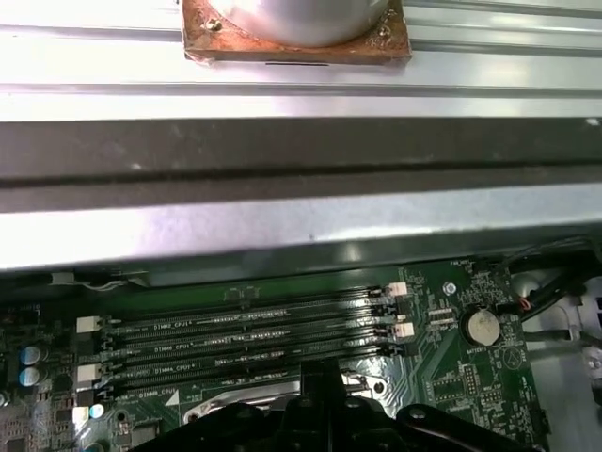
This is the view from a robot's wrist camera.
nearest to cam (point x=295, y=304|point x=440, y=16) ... point x=295, y=304
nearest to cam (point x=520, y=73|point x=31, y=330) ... point x=31, y=330
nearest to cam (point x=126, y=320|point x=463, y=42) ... point x=126, y=320
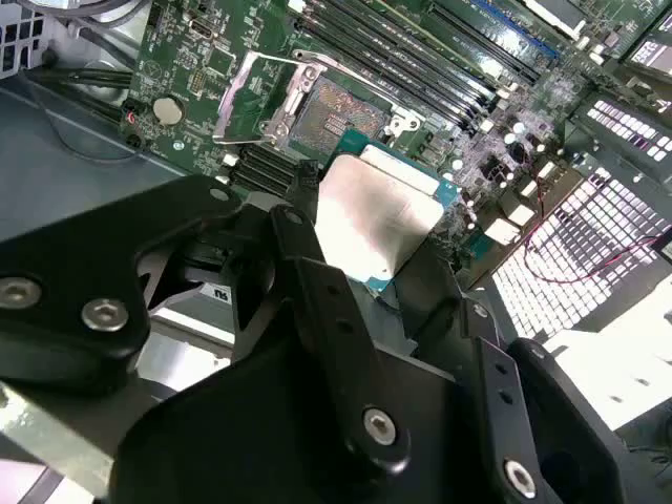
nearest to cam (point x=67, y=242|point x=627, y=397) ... point x=67, y=242
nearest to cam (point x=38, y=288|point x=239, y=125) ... point x=38, y=288
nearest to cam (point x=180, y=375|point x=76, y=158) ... point x=76, y=158
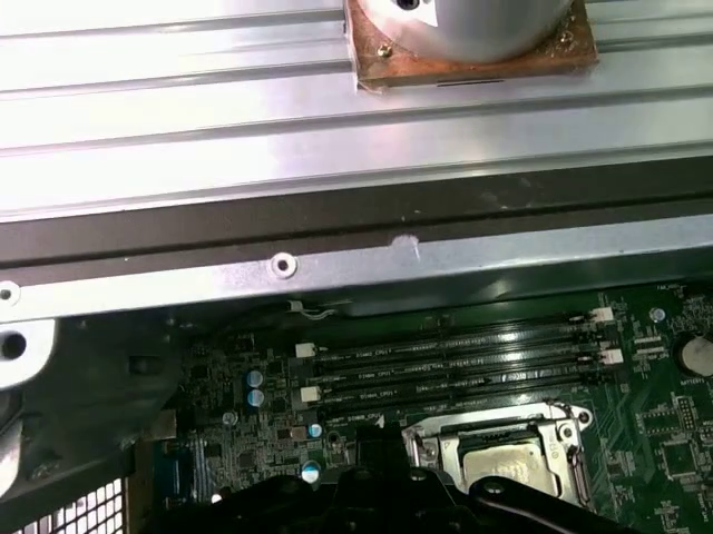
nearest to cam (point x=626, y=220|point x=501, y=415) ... point x=626, y=220
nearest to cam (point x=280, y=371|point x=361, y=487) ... point x=361, y=487
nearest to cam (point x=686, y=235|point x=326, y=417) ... point x=686, y=235
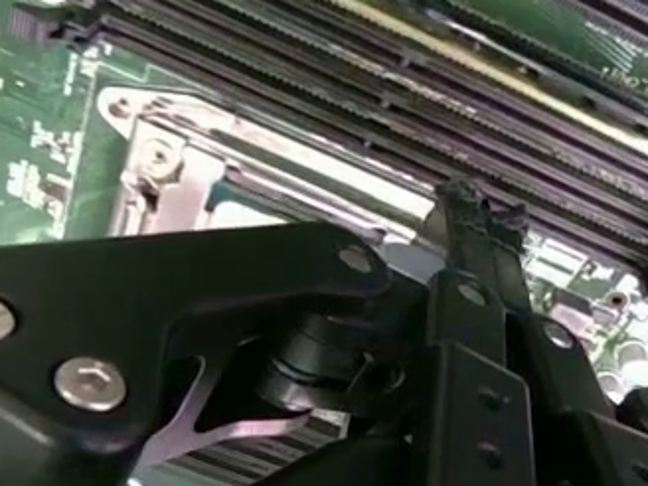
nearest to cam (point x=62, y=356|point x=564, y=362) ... point x=62, y=356
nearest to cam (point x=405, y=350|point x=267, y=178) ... point x=405, y=350
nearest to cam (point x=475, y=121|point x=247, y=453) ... point x=475, y=121
